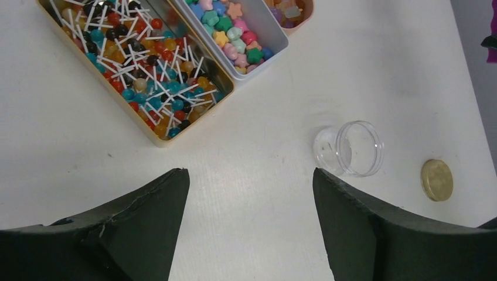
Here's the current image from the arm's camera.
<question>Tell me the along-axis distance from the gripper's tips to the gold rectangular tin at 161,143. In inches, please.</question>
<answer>4.0</answer>
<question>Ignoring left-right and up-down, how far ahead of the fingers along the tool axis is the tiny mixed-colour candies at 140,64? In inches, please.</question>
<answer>7.2</answer>
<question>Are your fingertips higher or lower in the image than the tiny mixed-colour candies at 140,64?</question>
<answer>lower</answer>
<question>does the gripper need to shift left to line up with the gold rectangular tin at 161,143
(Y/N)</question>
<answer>Y</answer>
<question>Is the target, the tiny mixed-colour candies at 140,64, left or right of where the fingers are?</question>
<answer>left</answer>
